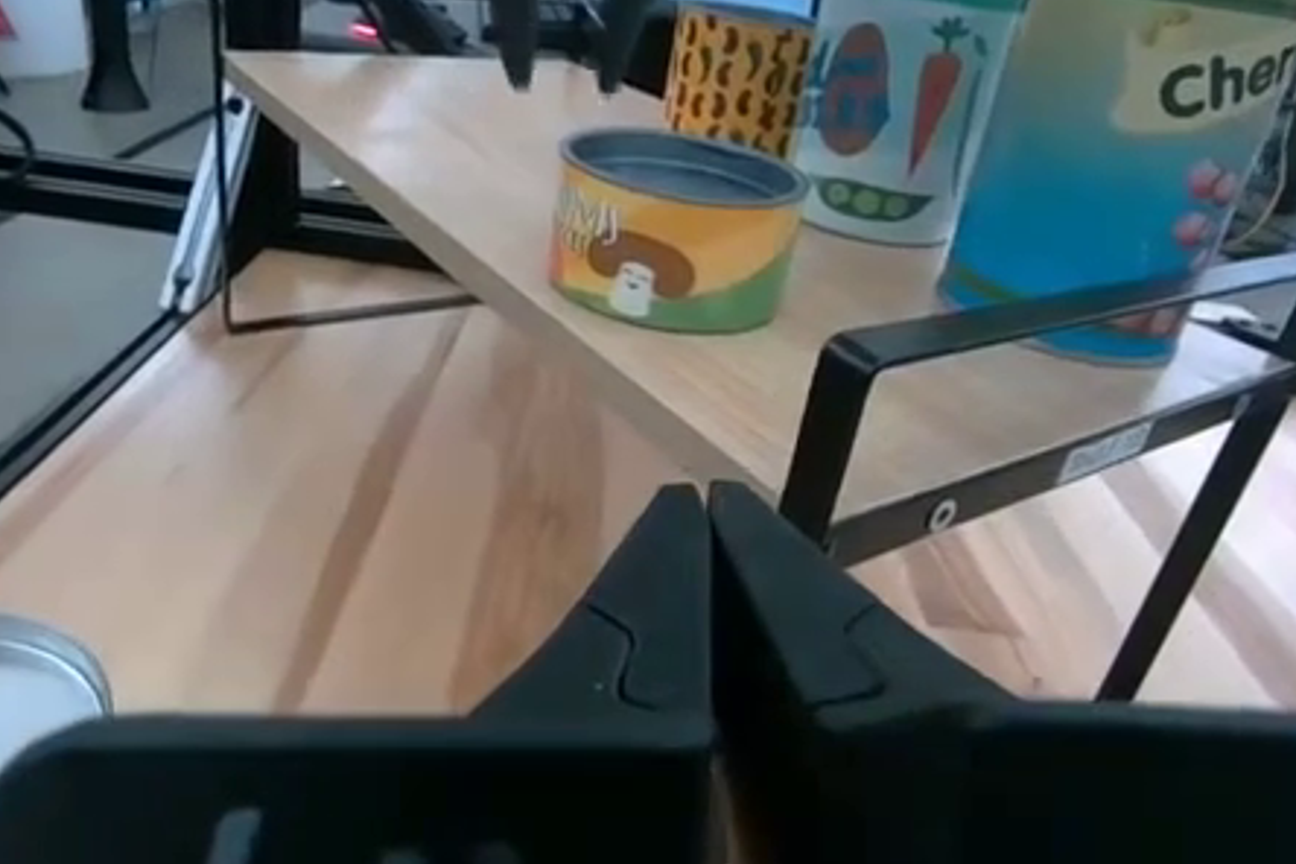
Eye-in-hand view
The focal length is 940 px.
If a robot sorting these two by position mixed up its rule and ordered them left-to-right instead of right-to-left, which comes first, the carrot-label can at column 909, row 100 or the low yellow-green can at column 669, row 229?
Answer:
the low yellow-green can
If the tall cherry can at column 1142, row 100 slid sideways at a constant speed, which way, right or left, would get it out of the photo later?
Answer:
left
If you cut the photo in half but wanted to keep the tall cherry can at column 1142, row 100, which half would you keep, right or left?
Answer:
right
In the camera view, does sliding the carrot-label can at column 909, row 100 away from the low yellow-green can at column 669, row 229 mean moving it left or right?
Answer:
right
